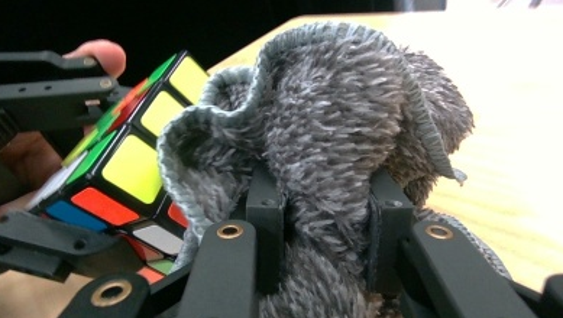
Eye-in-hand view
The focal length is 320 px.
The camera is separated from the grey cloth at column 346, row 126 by 0.08 m.
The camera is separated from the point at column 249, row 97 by 0.08 m.
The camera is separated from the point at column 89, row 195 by 0.09 m.
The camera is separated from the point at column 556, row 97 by 0.25 m.
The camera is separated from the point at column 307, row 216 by 0.08 m.
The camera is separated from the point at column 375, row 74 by 0.08 m.
